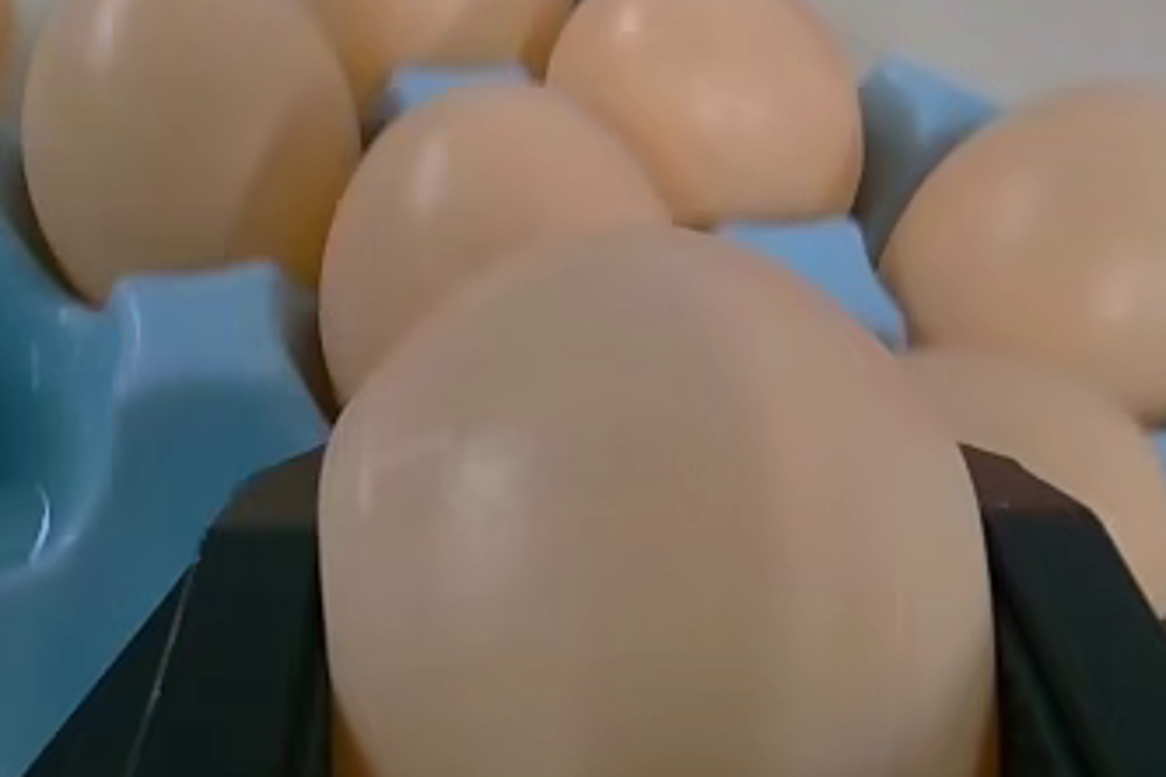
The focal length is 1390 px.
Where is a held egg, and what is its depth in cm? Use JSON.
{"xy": [649, 649], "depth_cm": 6.3}
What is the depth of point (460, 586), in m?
0.07
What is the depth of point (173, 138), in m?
0.17
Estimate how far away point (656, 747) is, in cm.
6.2
